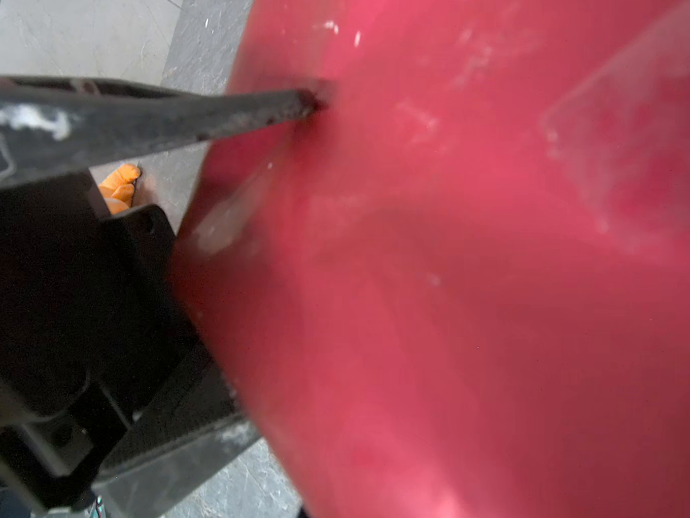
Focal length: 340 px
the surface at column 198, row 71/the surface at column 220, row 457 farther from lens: the surface at column 198, row 71
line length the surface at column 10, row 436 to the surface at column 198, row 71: 39.5 cm
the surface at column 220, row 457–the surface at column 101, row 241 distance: 7.3 cm
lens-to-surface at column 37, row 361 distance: 8.7 cm
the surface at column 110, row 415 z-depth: 10.7 cm
